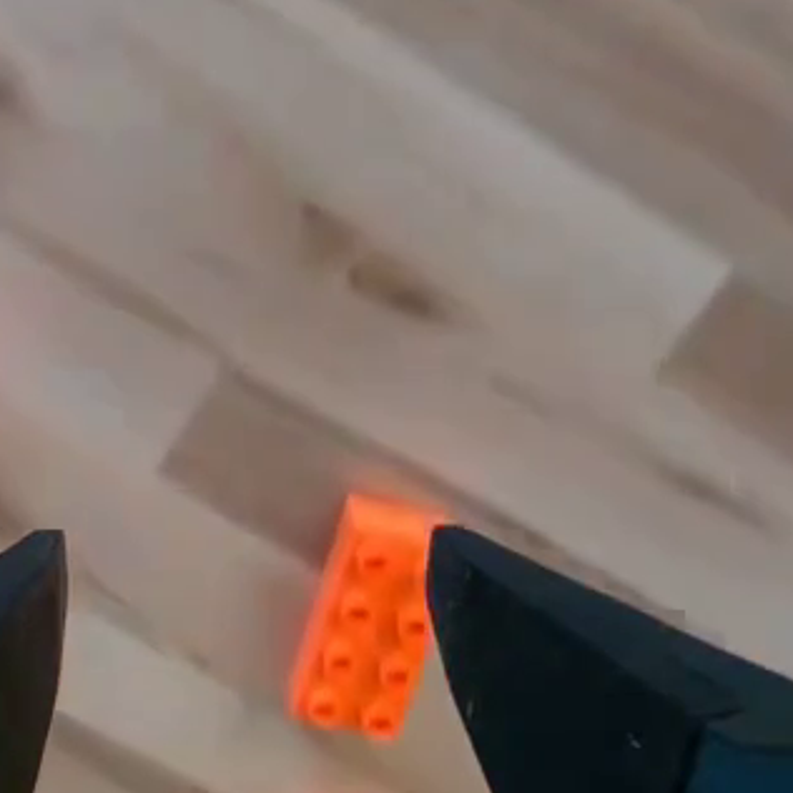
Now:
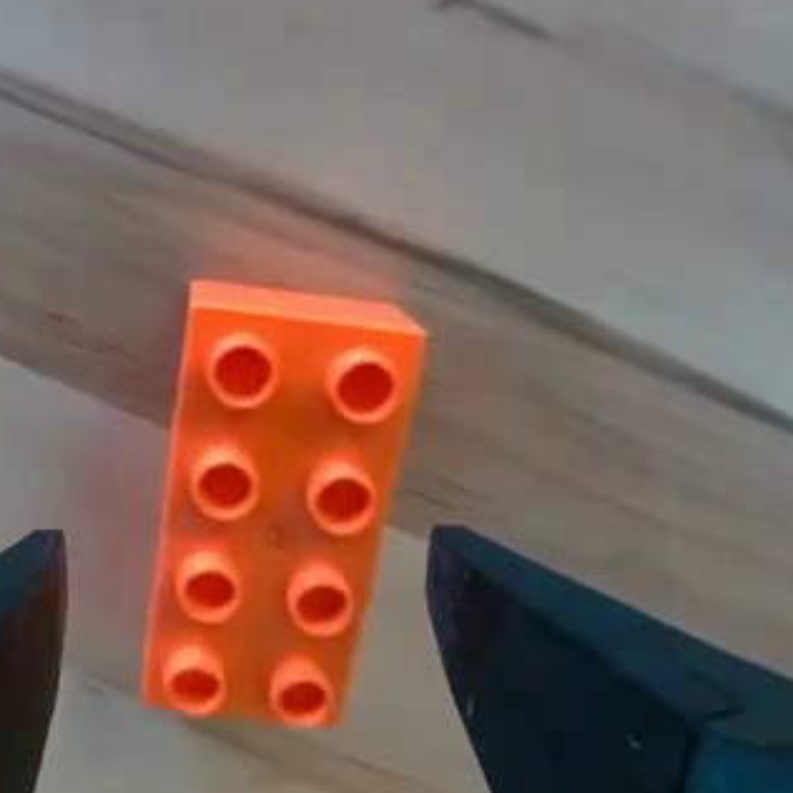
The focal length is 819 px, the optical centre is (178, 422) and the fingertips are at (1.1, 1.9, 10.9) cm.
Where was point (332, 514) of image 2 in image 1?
[407, 634]
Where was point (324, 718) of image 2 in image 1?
[392, 736]
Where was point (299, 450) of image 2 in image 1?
[394, 599]
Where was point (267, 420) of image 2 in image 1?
[381, 582]
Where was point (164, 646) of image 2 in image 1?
[311, 688]
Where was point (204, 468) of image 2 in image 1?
[345, 600]
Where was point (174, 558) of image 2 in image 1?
[323, 645]
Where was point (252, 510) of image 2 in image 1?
[367, 626]
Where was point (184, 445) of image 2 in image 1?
[338, 586]
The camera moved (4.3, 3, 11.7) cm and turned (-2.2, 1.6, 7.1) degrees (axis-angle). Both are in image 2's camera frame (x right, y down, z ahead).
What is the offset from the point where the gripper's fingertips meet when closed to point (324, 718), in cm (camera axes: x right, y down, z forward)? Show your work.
In image 1: (392, 736)
Lens distortion: small
Without the rotation = (392, 736) rotated by (2.2, -1.6, -7.1) degrees = (400, 672)
Disparity in x = 400 − 324 = 76 px
Pixels from centre = 400 − 178 = 222 px
Depth = (focal length × move right − pixels from centre × move ahead) / disparity = (819 × 4.3 − 222 × 11.7) / 76 = (3521.7 − 2597.4) / 76 = 924.3 / 76 = 12.2 cm
Right of the camera = (x − centre x) × depth / focal length = (324 − 178) × 12.2 / 819 = 2.2 cm
Down from the camera = (y − centre y) × depth / focal length = (718 − 422) × 12.2 / 819 = 4.4 cm
Offset = (right, down, depth) − fingertips = (2.2, 4.4, 12.2) − (1.1, 1.9, 10.9) = (1.1, 2.5, 1.3) cm
Would closing now pinch that exact spot? no
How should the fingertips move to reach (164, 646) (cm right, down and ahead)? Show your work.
In image 1: (311, 688)
Lens distortion: small
Without the rotation = (311, 688) rotated by (2.2, -1.6, -7.1) degrees = (316, 636)
Disparity in x = 316 − 164 = 152 px
Pixels from centre = 316 − 178 = 138 px
Depth = (focal length × move right − pixels from centre × move ahead) / disparity = (819 × 4.3 − 138 × 11.7) / 152 = (3521.7 − 1614.6) / 152 = 1907.1 / 152 = 12.5 cm
Right of the camera = (x − centre x) × depth / focal length = (164 − 178) × 12.5 / 819 = -0.2 cm
Down from the camera = (y − centre y) × depth / focal length = (646 − 422) × 12.5 / 819 = 3.4 cm
Offset = (right, down, depth) − fingertips = (-0.2, 3.4, 12.5) − (1.1, 1.9, 10.9) = (-1.3, 1.5, 1.6) cm
Would closing now pinch that exact spot? no
